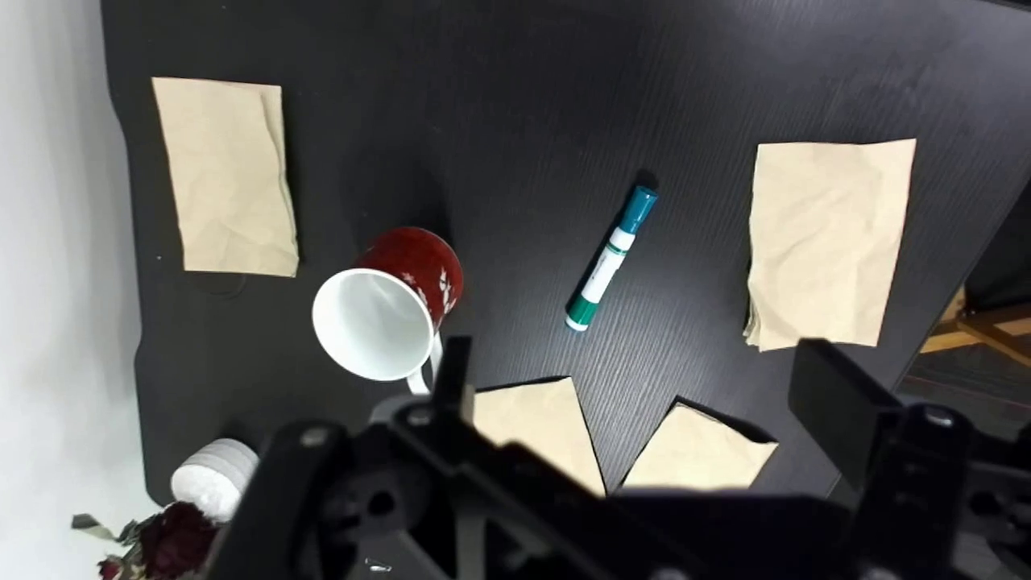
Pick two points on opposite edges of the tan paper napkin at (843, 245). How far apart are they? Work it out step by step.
True size ≈ 11.0 cm
Opposite edges: (749, 241), (900, 248)
Size in pixels = √((900 − 749)² + (248 − 241)²) = 151 px
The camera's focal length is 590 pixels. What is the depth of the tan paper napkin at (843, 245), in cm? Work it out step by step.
Depth = focal length × true size ÷ size in pixels = 590 × 11.0 ÷ 151 = 43.0 cm
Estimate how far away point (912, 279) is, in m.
0.457
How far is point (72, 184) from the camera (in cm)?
61.7
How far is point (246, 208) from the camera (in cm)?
51.2
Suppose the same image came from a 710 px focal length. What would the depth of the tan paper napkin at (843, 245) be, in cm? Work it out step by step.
Depth = focal length × true size ÷ size in pixels = 710 × 11.0 ÷ 151 = 51.7 cm
